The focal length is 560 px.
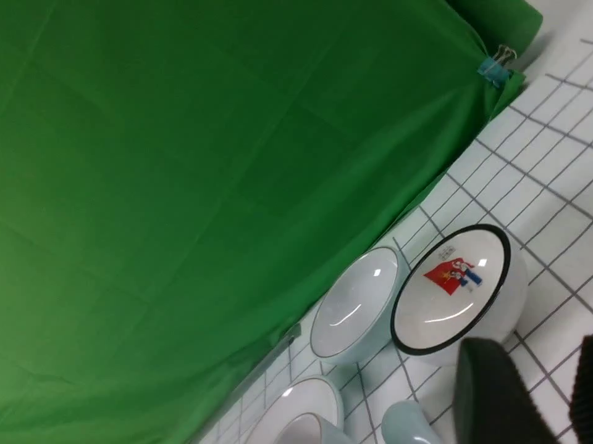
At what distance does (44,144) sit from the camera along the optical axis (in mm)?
659

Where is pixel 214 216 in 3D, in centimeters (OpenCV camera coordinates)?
(-9.8, -0.7, 68.2)

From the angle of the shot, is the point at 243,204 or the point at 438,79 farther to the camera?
the point at 243,204

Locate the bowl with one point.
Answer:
(353,305)

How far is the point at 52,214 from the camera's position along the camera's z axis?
69.0cm

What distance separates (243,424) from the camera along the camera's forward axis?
0.672 metres

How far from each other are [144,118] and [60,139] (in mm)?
100

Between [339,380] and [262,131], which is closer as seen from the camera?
[339,380]

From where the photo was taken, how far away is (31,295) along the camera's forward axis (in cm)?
73.2

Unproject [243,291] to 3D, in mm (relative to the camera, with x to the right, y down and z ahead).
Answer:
(-68, 89, 717)

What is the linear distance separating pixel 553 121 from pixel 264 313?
1.348 ft

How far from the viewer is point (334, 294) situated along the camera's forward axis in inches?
23.84

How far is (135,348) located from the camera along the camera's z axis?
754 mm

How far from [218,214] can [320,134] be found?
15.6cm

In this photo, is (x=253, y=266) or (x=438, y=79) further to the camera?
(x=253, y=266)

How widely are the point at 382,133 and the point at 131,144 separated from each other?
11.26 inches

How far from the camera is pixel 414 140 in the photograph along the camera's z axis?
63.8 cm

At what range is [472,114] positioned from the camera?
632mm
